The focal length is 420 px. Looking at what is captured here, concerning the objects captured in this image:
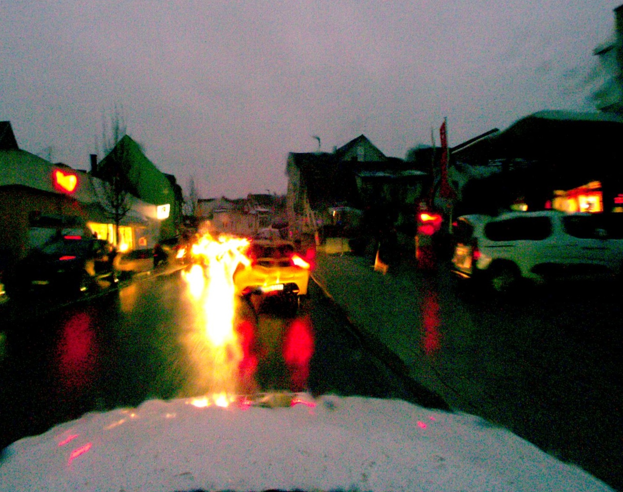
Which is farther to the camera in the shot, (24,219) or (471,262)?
(24,219)

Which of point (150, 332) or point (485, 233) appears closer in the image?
point (150, 332)

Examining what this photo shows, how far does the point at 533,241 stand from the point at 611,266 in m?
1.66

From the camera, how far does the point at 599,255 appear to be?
10015mm

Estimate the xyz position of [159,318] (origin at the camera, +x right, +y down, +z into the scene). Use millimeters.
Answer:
(-2752, 1288, 7413)

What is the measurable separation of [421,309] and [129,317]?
5.49 m

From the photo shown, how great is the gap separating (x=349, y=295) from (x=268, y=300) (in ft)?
7.21

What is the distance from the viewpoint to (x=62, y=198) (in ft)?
61.6

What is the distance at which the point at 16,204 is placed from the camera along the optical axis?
15.2 m

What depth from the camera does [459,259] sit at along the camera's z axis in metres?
11.1

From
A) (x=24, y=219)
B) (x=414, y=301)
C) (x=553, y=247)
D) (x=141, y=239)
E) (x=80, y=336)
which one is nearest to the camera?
(x=80, y=336)

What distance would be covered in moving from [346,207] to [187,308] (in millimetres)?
34905

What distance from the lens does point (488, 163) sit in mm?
35469

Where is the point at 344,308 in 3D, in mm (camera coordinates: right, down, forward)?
(617, 1224, 8594)

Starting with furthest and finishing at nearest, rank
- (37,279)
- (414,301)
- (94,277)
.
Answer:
(94,277)
(37,279)
(414,301)

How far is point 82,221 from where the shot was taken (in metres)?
20.9

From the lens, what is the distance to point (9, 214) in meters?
15.1

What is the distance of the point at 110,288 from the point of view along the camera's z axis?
12663 mm

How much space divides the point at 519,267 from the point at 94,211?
20.4 meters

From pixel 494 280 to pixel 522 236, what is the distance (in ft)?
3.73

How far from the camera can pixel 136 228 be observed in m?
30.7

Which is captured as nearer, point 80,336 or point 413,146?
point 80,336

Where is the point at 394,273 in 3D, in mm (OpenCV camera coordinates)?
(2767, 920, 15001)
